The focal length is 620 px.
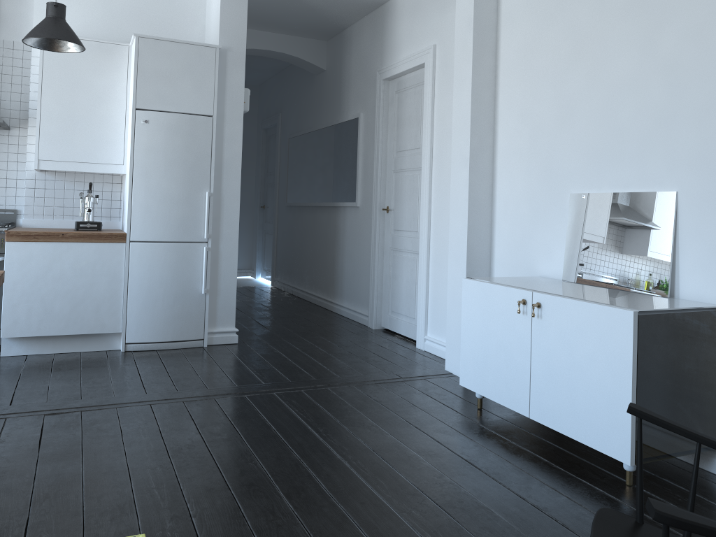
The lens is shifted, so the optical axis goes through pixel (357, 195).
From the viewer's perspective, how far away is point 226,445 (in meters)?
2.82

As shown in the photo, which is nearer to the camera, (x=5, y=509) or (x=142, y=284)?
(x=5, y=509)

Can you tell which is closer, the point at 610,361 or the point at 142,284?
the point at 610,361

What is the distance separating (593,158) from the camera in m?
3.42

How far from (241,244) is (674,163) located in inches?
305

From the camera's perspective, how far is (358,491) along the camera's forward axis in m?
2.40

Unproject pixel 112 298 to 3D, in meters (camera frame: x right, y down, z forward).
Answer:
(-1.81, 0.76, 4.53)

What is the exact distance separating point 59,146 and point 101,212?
0.71 m

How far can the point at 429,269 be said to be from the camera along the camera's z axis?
4951 millimetres

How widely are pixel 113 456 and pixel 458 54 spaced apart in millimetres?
3229

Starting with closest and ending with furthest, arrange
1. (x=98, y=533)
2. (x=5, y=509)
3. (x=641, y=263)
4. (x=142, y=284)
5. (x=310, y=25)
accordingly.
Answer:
(x=98, y=533)
(x=5, y=509)
(x=641, y=263)
(x=142, y=284)
(x=310, y=25)

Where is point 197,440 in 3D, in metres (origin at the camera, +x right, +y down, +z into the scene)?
(-0.75, 1.15, 2.88)

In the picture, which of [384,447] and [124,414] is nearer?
[384,447]

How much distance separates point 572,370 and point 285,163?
20.5ft

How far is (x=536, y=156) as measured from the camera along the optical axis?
3.85 metres

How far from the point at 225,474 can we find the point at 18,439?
105cm

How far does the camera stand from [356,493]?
7.83 feet

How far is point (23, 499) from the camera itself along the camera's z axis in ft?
7.37

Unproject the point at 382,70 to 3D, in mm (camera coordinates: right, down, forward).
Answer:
(229, -1178, 5843)

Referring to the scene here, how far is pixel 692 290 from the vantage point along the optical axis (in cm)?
284

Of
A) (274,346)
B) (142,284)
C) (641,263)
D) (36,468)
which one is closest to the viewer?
(36,468)

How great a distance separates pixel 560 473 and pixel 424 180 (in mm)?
2751

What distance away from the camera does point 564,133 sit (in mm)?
3634
